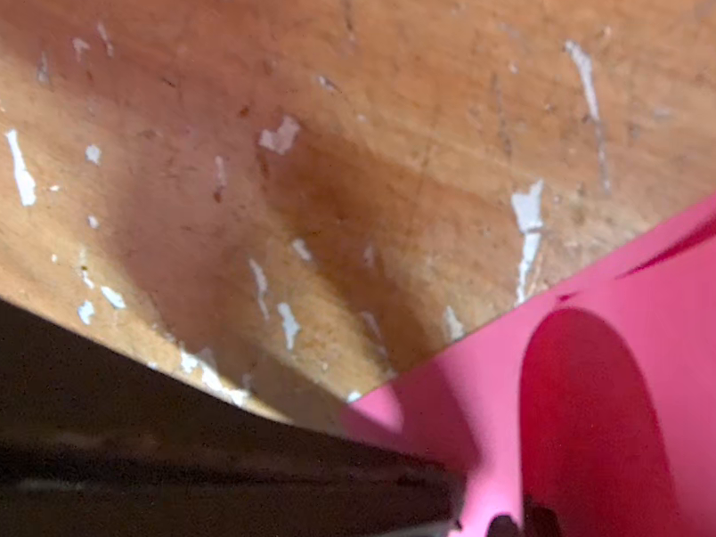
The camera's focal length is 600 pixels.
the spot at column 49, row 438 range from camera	9.5 cm
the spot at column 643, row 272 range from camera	7.5 cm
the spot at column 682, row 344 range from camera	7.3 cm
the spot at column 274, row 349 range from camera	13.6 cm
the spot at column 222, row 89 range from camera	12.5 cm
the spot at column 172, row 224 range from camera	14.8 cm
